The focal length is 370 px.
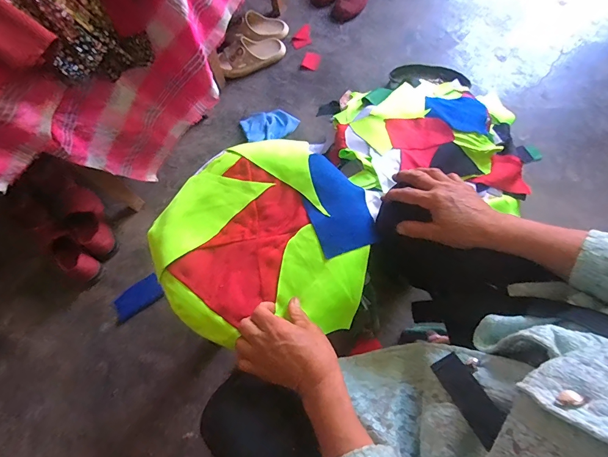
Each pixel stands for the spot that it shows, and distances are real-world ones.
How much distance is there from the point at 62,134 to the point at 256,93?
57.3cm

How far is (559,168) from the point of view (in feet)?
3.210

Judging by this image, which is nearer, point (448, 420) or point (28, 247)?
point (448, 420)

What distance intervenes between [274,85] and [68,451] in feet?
3.509

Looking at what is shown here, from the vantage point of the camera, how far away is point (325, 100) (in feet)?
3.596

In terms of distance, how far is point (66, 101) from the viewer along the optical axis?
691mm

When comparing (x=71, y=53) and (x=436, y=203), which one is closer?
(x=436, y=203)

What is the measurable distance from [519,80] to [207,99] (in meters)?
0.914

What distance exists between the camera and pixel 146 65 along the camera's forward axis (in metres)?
0.770

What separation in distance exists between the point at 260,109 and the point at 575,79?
942mm

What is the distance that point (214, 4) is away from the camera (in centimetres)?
79.4

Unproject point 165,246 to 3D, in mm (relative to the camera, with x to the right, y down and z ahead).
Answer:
(-192, 25, 507)

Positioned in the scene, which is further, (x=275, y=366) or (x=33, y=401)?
(x=33, y=401)

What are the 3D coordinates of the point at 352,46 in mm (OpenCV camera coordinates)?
(154, -580, 1167)

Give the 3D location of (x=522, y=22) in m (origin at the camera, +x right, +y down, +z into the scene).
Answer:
(0.696, -0.655, 1.170)

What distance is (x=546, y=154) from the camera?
99.3cm

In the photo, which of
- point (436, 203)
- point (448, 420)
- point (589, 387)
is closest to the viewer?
point (589, 387)

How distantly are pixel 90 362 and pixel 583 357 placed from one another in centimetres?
93.9

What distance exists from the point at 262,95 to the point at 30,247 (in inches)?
29.19

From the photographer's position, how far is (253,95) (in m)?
1.121

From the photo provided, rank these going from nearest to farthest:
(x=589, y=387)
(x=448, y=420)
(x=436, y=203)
1. (x=589, y=387)
2. (x=448, y=420)
3. (x=436, y=203)

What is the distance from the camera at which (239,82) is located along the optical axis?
1.136 m

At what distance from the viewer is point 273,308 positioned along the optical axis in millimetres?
472
